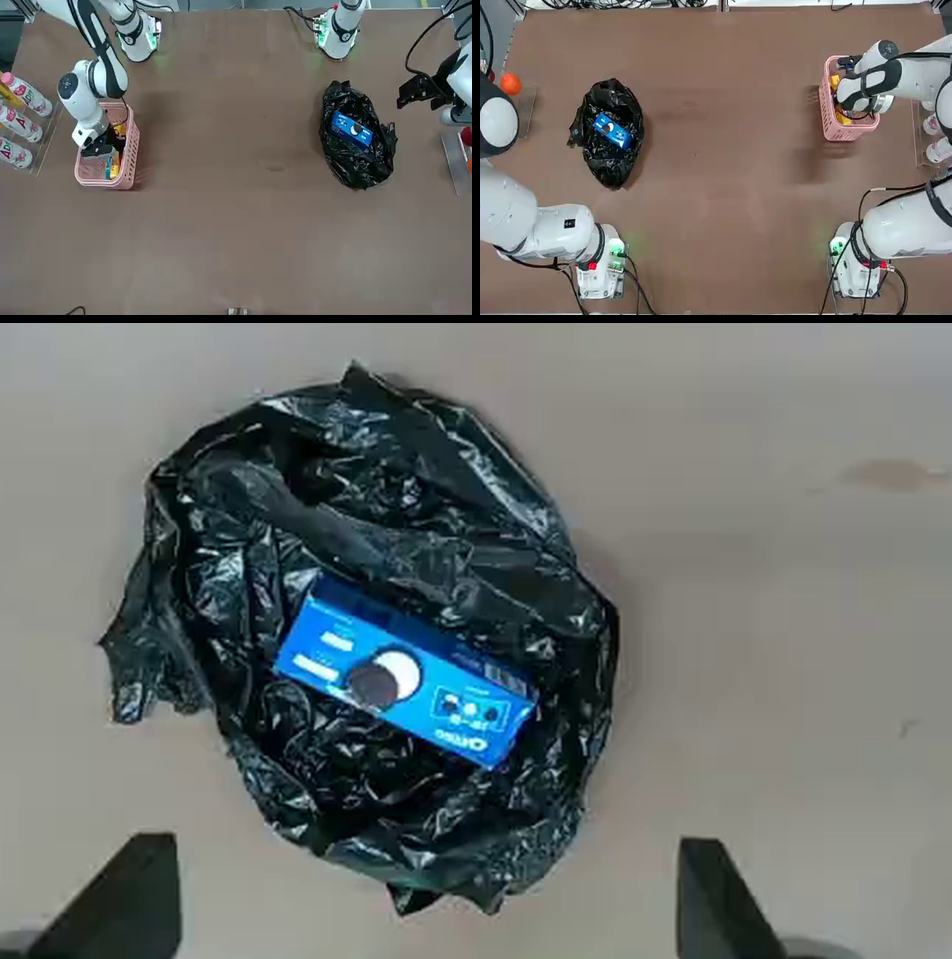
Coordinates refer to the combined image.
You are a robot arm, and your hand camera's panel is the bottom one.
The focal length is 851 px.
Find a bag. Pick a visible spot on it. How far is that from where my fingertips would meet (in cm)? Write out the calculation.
Where the fingertips would meet: pixel (433, 851), depth ≈ 15.6 cm
Bag: pixel (388, 478), depth ≈ 52.0 cm
Forward = object depth - fingertip depth = 52.0 - 15.6 = 36.4 cm
Right of the fingertips ≈ -4.7 cm
Down from the fingertips ≈ -11.1 cm
Total distance = √(forward² + right² + down²) = √(36.4² + (-4.7)² + (-11.1)²) = 38.3 cm
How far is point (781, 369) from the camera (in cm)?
58.5
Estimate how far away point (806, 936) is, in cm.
72.2
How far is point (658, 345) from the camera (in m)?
0.579
